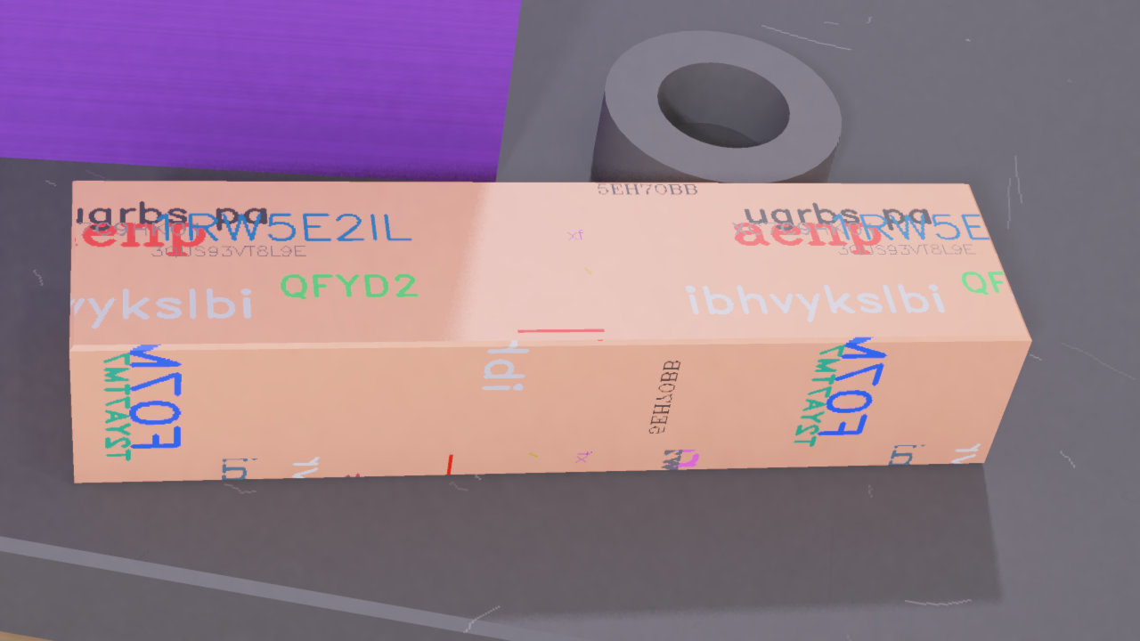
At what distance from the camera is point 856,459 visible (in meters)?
0.472

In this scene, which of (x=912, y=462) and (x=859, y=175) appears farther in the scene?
(x=859, y=175)

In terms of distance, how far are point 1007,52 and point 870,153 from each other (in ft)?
0.210

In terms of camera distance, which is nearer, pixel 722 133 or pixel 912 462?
pixel 912 462

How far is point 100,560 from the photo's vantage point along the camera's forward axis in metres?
0.431

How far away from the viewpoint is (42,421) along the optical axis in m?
0.453

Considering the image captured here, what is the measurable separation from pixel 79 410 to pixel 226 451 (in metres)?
0.031

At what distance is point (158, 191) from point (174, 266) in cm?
2.2

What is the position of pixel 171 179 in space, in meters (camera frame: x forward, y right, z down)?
(0.511, -0.092, -0.033)

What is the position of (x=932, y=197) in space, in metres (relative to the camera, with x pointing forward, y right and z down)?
(0.480, 0.079, -0.027)

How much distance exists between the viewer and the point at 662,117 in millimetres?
520

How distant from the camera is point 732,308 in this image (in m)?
0.447

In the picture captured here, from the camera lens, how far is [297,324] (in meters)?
0.427

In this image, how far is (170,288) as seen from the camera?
43.0 cm

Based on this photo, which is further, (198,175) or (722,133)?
(722,133)

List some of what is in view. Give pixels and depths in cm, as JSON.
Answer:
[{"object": "box", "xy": [531, 328], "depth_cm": 43.5}]

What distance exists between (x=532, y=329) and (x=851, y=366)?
67 millimetres

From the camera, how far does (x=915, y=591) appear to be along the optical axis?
451mm
